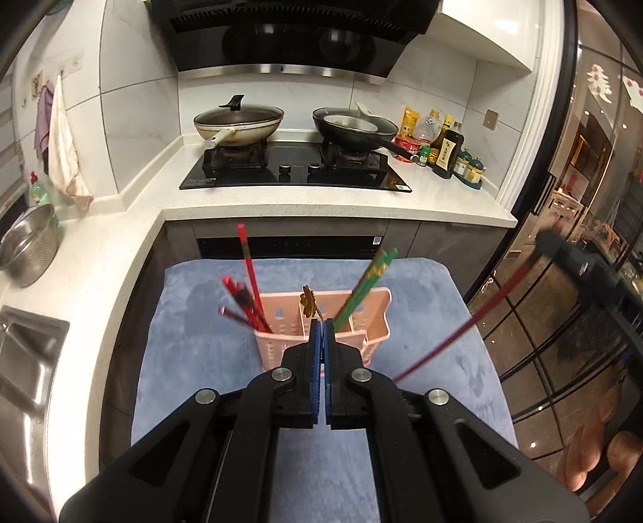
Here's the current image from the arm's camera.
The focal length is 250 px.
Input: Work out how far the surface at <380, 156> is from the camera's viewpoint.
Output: ~32.7 inches.
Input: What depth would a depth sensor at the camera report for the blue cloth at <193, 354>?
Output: ~14.4 inches.
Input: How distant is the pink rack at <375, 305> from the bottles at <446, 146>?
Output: ~35.0 inches.
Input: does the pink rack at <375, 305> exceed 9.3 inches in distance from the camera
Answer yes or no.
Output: Yes.
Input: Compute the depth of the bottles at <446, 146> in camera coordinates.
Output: ~34.7 inches.
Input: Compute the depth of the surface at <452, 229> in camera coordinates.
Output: ~31.7 inches.
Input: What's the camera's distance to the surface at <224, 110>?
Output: ~26.7 inches.
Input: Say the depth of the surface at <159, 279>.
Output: ~22.1 inches.
